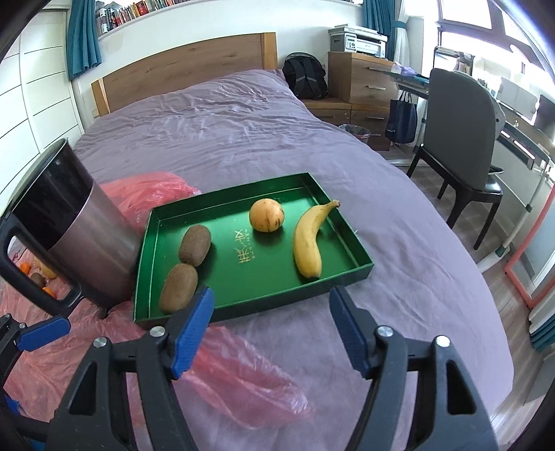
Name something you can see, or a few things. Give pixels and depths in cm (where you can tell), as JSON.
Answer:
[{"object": "chair", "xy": [461, 139]}, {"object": "black handle", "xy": [30, 281]}, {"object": "banana", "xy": [309, 239], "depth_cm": 26.9}, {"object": "round yellow-orange fruit", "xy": [265, 214], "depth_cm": 30.1}, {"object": "green tray", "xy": [264, 281], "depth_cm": 26.2}]

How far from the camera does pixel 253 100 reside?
97.2cm

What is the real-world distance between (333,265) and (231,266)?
137mm

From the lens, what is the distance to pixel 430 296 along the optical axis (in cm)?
20.9

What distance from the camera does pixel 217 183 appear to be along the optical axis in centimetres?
41.8

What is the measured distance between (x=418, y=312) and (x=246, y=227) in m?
0.274

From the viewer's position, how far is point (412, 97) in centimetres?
108.4

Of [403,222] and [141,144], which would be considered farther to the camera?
[141,144]

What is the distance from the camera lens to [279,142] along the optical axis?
55.6 cm

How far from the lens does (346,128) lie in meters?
1.406

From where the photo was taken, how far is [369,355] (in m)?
0.063

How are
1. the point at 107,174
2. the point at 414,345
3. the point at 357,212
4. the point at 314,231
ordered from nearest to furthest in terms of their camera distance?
the point at 414,345, the point at 314,231, the point at 357,212, the point at 107,174

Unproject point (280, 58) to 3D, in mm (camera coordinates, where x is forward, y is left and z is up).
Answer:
(1258, -79, 1371)

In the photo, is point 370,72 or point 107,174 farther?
point 370,72

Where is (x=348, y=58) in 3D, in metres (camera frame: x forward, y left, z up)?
(1.071, -0.554, 1.246)

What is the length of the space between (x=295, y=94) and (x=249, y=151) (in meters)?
1.155

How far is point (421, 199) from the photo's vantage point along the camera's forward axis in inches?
14.31

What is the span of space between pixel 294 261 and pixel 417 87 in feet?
4.359
